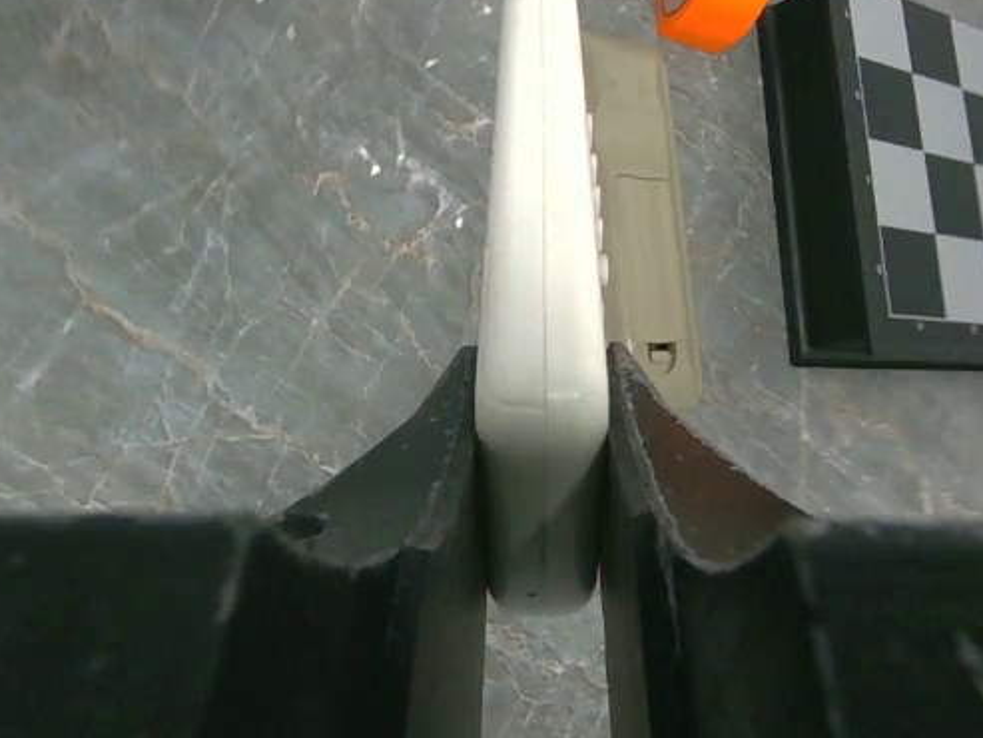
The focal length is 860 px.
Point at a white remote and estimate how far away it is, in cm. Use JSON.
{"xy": [543, 399], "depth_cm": 10.2}
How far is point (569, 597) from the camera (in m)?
0.113
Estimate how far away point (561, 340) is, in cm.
10.7
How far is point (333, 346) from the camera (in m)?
0.244
